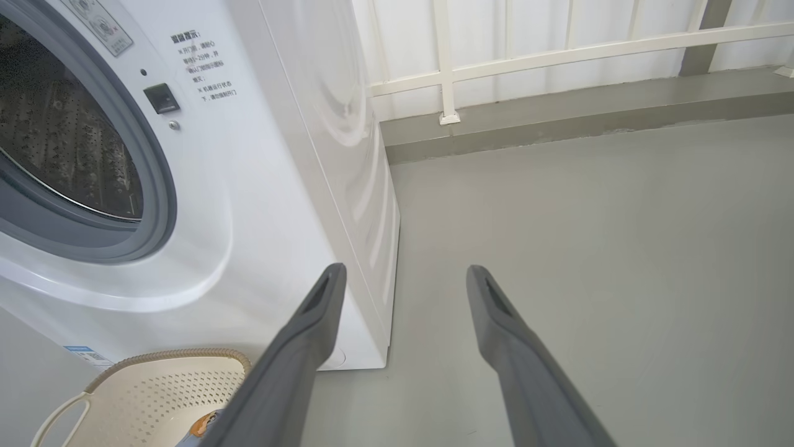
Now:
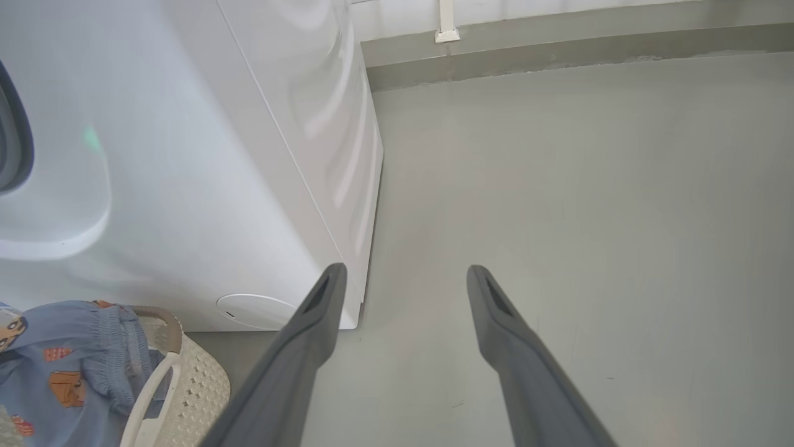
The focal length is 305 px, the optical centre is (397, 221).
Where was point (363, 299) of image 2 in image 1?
[390, 343]
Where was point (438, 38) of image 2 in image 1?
[442, 121]
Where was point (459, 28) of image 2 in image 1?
[459, 110]
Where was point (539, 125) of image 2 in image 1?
[532, 192]
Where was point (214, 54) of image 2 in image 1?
[312, 181]
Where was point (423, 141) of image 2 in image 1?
[434, 207]
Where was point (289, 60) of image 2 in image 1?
[344, 170]
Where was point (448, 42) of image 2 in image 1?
[450, 124]
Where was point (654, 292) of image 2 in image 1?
[633, 333]
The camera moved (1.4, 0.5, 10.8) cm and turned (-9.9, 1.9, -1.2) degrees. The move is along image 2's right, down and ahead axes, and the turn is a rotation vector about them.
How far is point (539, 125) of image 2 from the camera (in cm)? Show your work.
Same point in image 1: (532, 192)
Lens distortion: small
With the camera's turn undone = (532, 192) rotated by (9.9, -1.9, 1.2) degrees = (525, 141)
Parallax in y = 141 - 125 = 16 px
Pixels from centre = 141 - 221 = -80 px
Depth = (focal length * move down - pixels from centre * move ahead) / parallax = (305 * 0.5 - (-80) * 10.8) / 16 = (152.5 - (-864)) / 16 = 1016.5 / 16 = 63.5 cm
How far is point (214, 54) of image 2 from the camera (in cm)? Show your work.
Same point in image 1: (312, 181)
Lens distortion: small
With the camera's turn undone = (312, 181) rotated by (9.9, -1.9, 1.2) degrees = (299, 123)
Parallax in x = 299 - 214 = 85 px
Pixels from centre = 299 - 397 = -98 px
Depth = (focal length * move right - pixels from centre * move ahead) / parallax = (305 * 1.4 - (-98) * 10.8) / 85 = (427 - (-1058.4)) / 85 = 1485.4 / 85 = 17.5 cm
